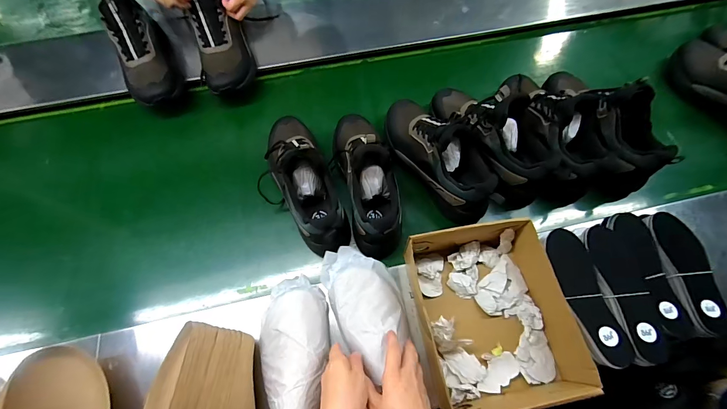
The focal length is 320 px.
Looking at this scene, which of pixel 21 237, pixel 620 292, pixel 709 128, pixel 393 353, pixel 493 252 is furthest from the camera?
pixel 709 128

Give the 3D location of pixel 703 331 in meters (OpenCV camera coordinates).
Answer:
(0.546, 0.204, 0.506)

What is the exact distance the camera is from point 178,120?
0.773 metres

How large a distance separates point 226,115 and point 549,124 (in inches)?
28.62

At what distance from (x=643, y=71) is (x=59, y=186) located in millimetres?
1517

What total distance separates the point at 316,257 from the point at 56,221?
1.918 feet

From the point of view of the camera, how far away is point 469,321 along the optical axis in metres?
0.550

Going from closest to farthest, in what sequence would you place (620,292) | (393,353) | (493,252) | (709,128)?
(393,353), (620,292), (493,252), (709,128)

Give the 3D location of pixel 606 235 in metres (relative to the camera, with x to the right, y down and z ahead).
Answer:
(0.414, 0.053, 0.538)

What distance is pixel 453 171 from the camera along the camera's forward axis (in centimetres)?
62.2

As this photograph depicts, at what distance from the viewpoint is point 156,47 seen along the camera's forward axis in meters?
0.720

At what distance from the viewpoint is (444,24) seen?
2.844 ft

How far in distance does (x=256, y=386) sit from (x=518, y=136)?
64.9 centimetres

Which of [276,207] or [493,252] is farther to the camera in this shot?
[276,207]

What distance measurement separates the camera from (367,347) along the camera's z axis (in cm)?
46.4

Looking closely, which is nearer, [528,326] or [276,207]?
[528,326]

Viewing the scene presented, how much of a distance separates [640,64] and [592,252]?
73.8 cm

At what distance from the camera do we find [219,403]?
42.4cm

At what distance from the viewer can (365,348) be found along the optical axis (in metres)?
0.464

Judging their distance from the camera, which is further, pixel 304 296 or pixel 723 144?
pixel 723 144

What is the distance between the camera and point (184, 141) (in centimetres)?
75.5

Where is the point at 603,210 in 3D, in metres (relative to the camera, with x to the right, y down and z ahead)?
(0.714, 0.018, 0.938)

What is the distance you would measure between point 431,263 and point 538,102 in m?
0.414
